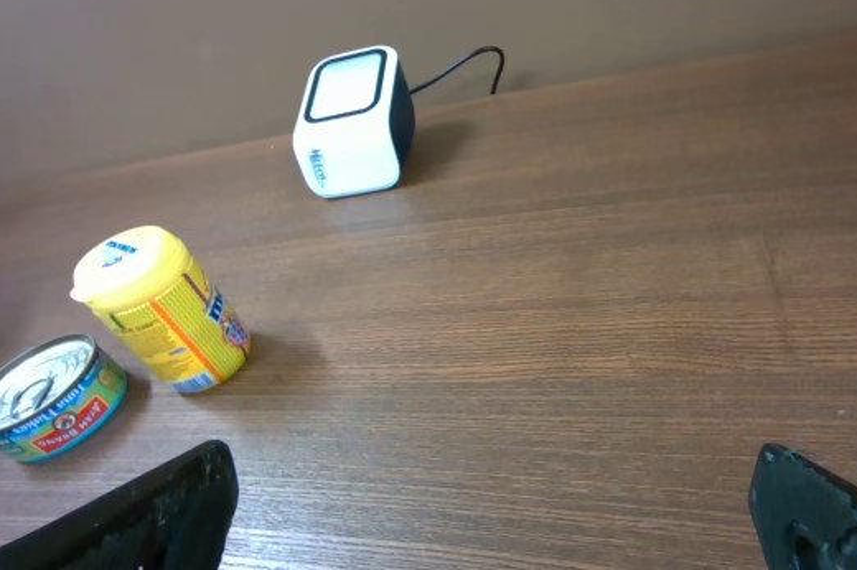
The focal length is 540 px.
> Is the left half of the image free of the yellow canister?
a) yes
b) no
b)
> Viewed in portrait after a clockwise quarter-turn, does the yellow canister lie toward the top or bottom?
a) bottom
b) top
b)
